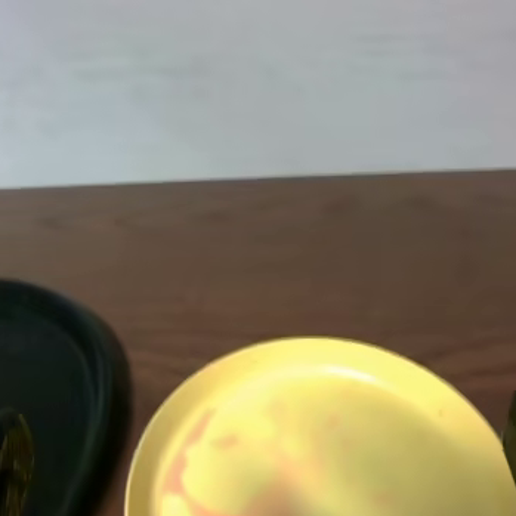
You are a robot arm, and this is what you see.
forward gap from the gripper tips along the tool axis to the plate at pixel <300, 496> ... 4 inches
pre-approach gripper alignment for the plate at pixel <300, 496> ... right by 1 inch, down by 5 inches
